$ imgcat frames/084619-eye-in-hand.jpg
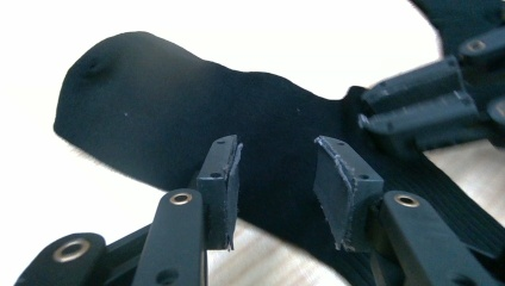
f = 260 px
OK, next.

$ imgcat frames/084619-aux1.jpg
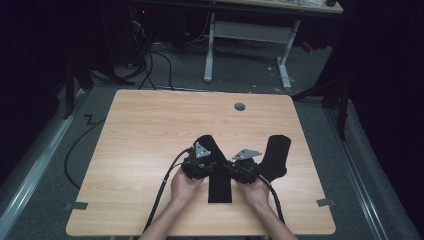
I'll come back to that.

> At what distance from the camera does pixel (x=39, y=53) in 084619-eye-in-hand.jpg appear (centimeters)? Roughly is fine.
About 16cm.
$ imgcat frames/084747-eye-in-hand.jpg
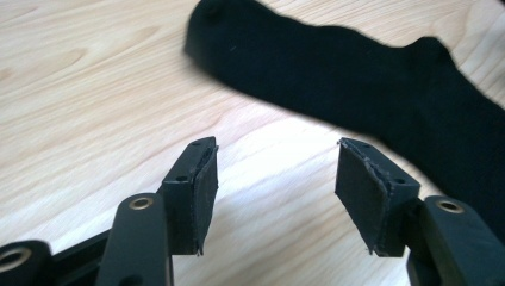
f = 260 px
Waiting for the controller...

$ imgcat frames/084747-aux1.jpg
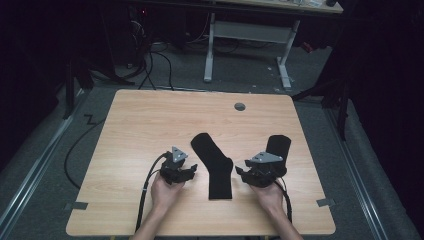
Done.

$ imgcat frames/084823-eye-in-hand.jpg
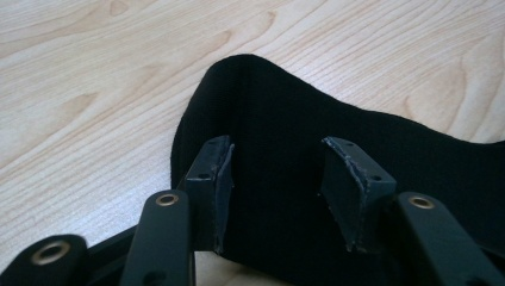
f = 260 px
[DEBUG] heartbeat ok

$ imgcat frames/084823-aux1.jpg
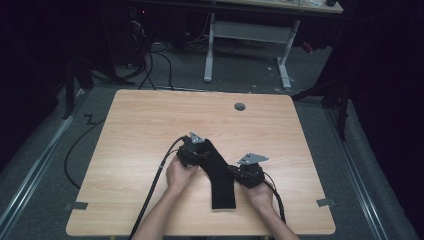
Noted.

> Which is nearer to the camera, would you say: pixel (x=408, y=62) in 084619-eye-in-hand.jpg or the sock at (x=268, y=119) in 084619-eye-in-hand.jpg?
The sock at (x=268, y=119) in 084619-eye-in-hand.jpg.
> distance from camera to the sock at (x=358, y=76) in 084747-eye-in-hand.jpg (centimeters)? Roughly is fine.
About 16cm.
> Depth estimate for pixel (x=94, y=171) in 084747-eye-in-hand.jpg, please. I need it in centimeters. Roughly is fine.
About 12cm.
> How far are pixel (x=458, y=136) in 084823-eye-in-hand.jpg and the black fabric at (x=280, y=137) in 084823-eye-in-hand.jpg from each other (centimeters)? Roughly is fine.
About 9cm.
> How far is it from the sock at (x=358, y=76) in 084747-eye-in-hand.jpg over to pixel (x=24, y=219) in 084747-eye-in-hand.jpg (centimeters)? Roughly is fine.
About 19cm.
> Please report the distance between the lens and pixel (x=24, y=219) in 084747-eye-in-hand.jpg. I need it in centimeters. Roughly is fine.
About 11cm.
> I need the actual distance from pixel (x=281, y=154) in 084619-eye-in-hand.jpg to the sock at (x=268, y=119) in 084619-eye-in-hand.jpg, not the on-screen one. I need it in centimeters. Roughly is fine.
About 2cm.
